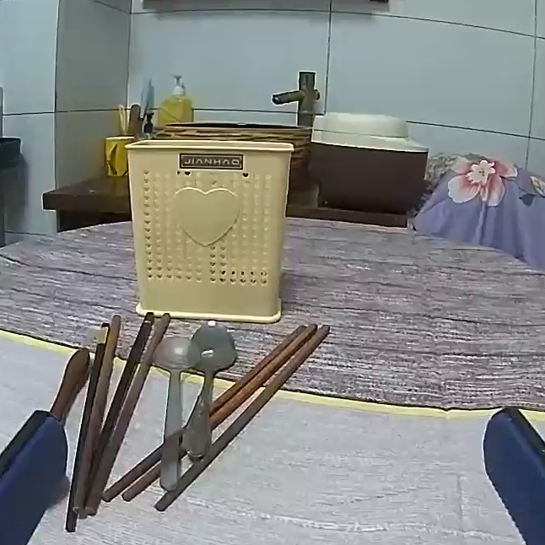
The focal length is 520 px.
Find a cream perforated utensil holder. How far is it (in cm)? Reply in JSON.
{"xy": [209, 202], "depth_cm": 42.8}
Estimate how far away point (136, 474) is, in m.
0.256
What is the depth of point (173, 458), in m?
0.268
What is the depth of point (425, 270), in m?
0.618
